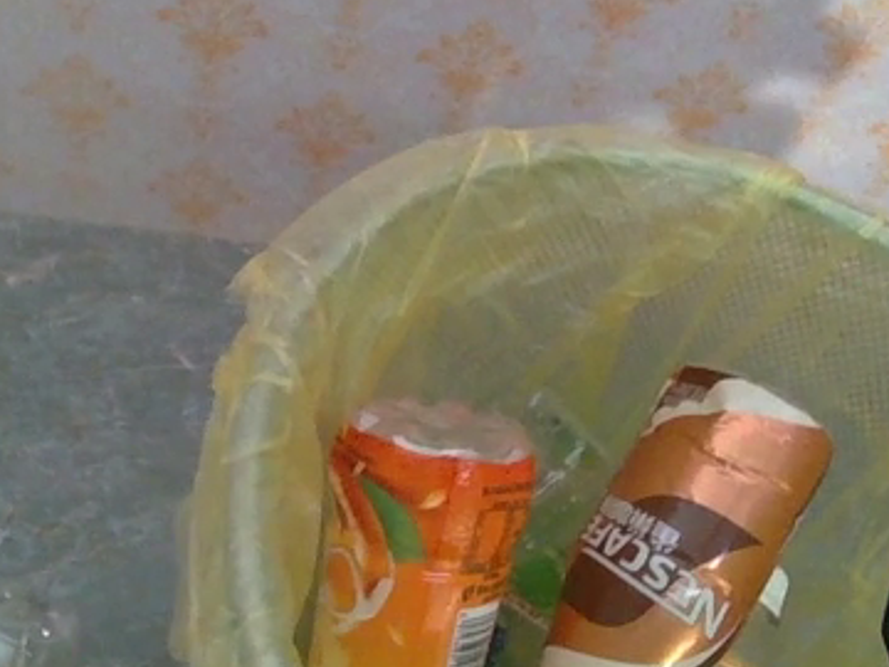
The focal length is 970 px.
Q1. Which side of the orange-labelled bottle at (408,586), left or right in the image, would need padding to protect it from a sideways knock against the brown-labelled bottle at (667,562)?
A1. right

Q2. Is it wrong to say that the orange-labelled bottle at (408,586) sits right of the brown-labelled bottle at (667,562) from the camera's point of view?
A2. yes

